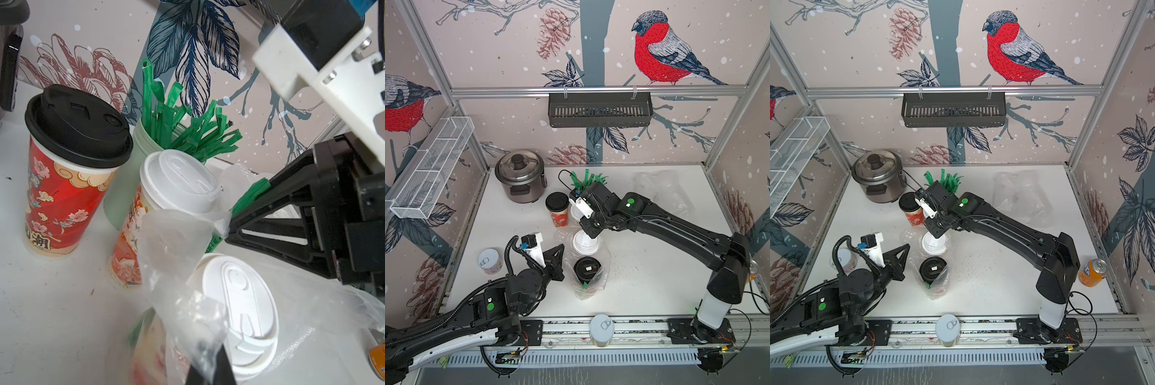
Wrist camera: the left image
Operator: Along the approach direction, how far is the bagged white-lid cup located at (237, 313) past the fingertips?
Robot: About 0.054 meters.
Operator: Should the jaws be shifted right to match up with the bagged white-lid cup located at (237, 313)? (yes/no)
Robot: Yes.
